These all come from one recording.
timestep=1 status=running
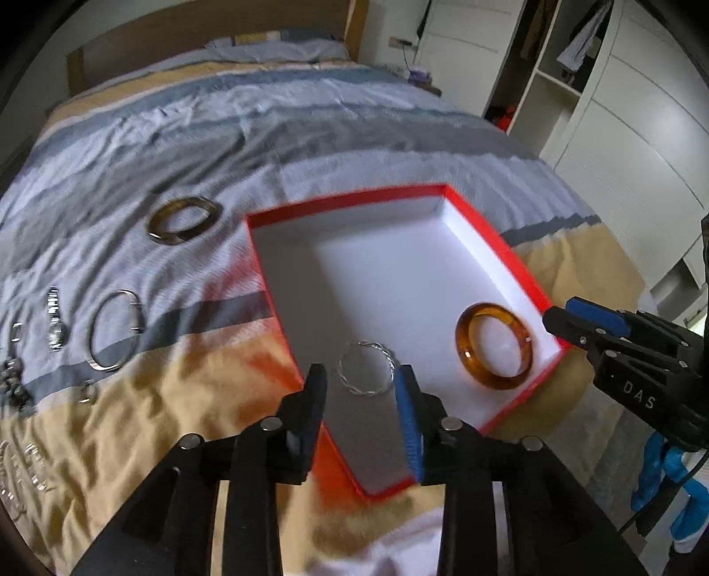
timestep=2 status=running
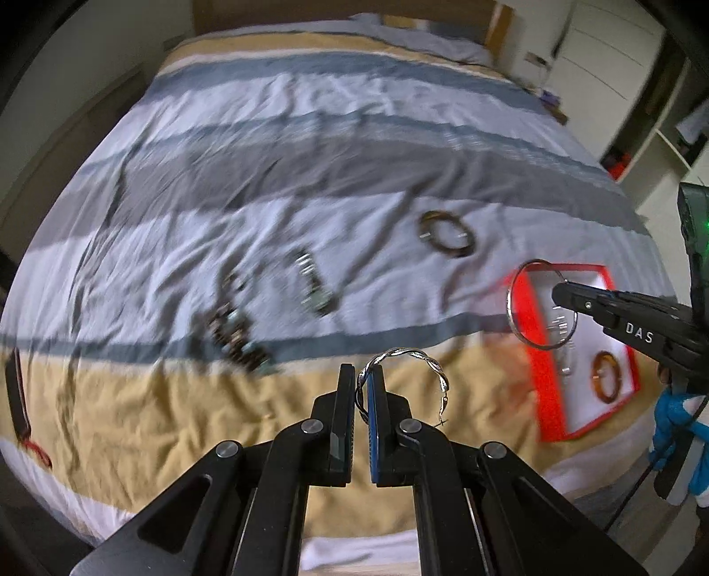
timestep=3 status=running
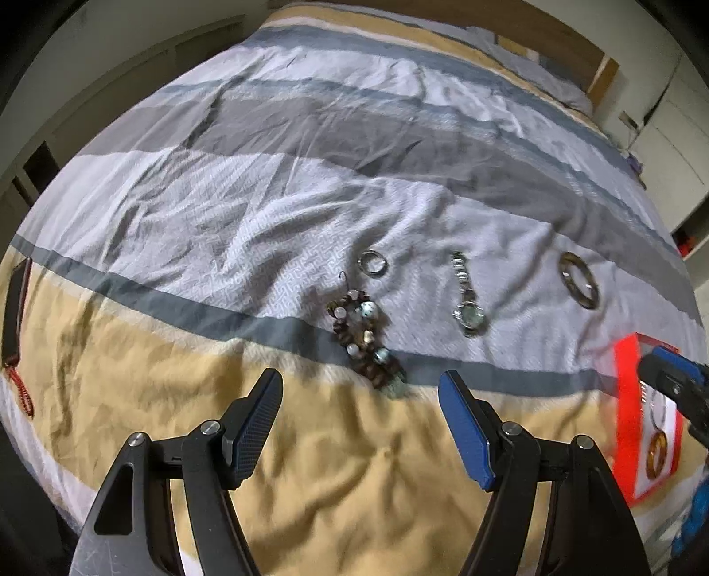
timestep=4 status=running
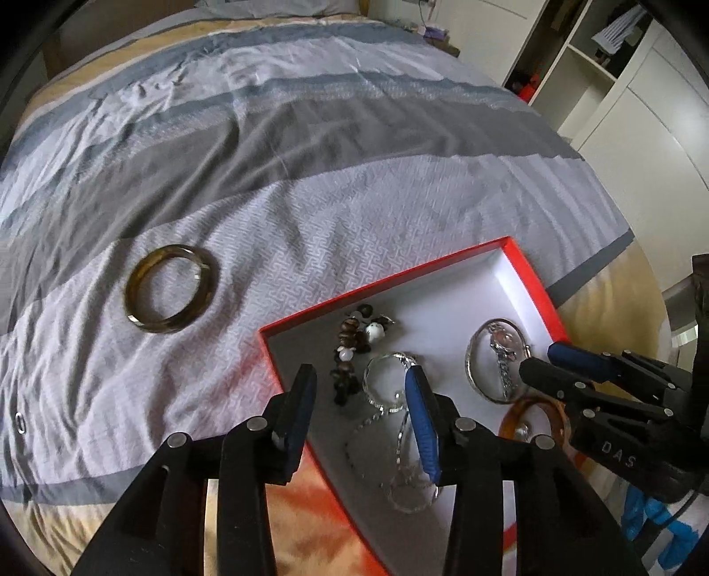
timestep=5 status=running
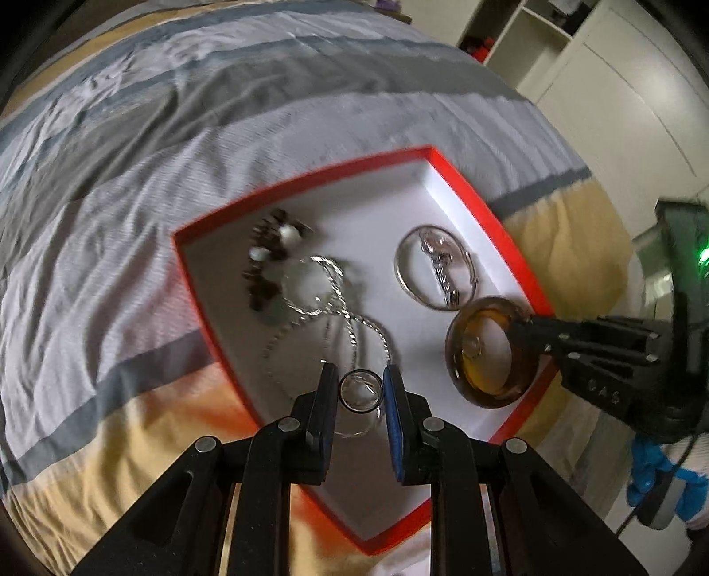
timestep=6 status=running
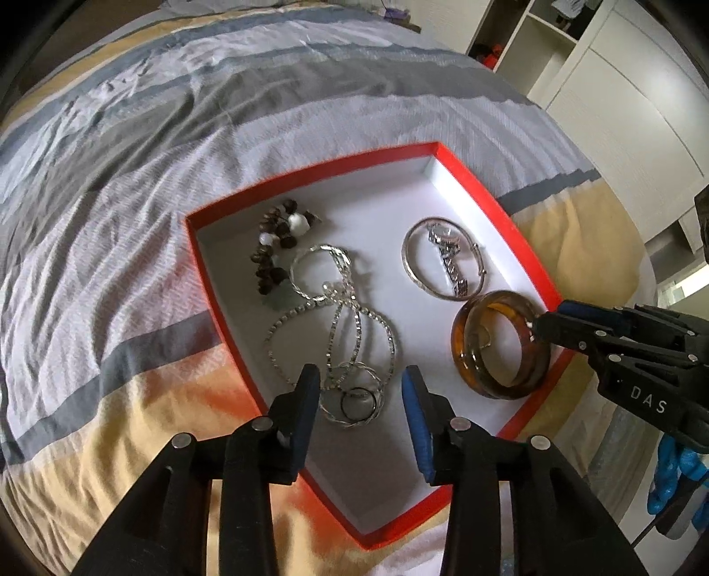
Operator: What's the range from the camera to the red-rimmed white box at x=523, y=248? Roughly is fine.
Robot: ~180 millimeters
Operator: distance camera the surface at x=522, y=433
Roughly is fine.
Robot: ~155 millimeters
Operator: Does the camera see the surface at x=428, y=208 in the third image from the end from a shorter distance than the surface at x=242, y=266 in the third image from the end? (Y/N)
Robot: N
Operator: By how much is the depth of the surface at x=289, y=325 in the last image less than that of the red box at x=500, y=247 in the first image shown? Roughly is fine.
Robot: 72 millimeters
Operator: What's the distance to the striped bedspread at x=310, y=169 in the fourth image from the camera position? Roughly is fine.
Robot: ~234 millimeters
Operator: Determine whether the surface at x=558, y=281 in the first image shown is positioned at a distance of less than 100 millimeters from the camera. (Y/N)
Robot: N
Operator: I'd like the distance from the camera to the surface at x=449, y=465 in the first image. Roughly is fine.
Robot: ~61 millimeters
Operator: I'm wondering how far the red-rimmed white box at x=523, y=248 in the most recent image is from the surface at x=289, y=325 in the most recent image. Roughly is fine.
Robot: ~177 millimeters
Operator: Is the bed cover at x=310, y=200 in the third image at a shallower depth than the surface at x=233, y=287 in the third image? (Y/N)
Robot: N
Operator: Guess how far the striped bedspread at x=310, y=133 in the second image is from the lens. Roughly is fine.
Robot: ~401 millimeters
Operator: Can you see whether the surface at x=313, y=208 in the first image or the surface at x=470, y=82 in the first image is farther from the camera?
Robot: The surface at x=470, y=82 in the first image
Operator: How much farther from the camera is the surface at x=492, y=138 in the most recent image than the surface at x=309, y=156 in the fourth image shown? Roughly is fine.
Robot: 39 millimeters
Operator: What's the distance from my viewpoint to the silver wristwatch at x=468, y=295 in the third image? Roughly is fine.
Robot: ~218 millimeters
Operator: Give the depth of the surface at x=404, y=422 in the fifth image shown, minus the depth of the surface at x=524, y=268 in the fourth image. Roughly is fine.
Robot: -122 millimeters
